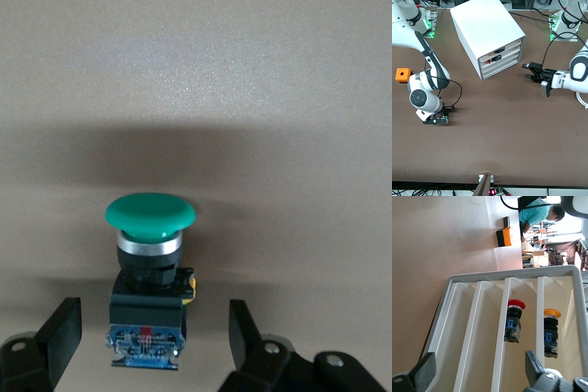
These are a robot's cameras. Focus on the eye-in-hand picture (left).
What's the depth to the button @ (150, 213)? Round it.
5 inches
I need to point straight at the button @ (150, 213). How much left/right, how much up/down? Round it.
0 inches to the left; 2 inches up
